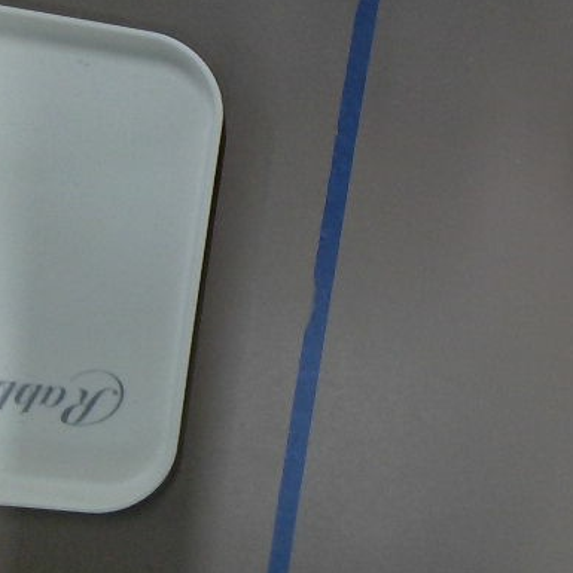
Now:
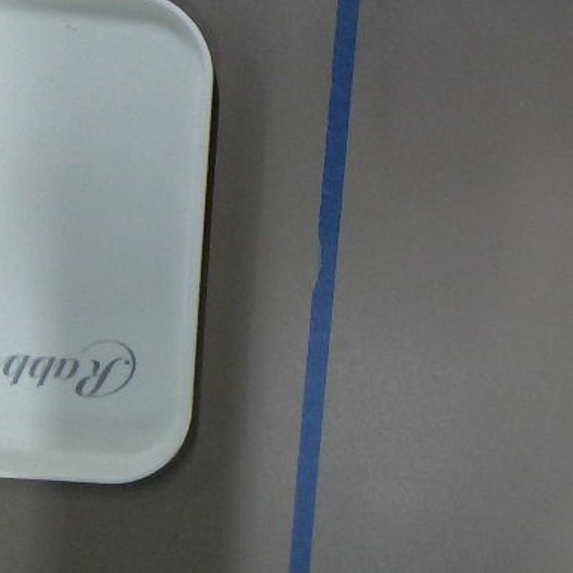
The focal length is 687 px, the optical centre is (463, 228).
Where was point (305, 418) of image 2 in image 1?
[289, 454]
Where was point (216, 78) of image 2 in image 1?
[225, 120]
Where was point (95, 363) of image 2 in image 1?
[83, 392]
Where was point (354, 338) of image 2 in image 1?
[342, 378]
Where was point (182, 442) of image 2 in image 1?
[166, 474]
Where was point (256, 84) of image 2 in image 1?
[263, 128]
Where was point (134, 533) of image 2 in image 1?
[111, 562]
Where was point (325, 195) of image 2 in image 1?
[323, 239]
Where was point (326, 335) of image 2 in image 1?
[315, 374]
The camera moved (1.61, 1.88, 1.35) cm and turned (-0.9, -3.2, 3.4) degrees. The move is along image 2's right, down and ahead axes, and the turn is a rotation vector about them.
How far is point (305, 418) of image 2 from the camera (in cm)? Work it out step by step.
In image 1: (289, 454)
Lens distortion: small
Corrected for the turn = (289, 454) rotated by (0.9, 3.2, -3.4) degrees = (343, 448)
Shift in x = 343 - 305 = 38 px
Pixels from centre = 343 - 463 = -120 px
Depth = (focal length * move right - pixels from centre * move ahead) / shift = (687 * 1.61 - (-120) * 1.35) / 38 = (1106.07 - (-162)) / 38 = 1268.07 / 38 = 33.4 cm
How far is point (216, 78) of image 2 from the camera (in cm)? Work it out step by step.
In image 1: (225, 120)
Lens distortion: small
Corrected for the turn = (225, 120) rotated by (0.9, 3.2, -3.4) degrees = (261, 124)
Shift in y = 124 - 78 = 46 px
Pixels from centre = 124 - 228 = -104 px
Depth = (focal length * move down - pixels from centre * move ahead) / shift = (687 * 1.88 - (-104) * 1.35) / 46 = (1291.56 - (-140.4)) / 46 = 1431.96 / 46 = 31.1 cm
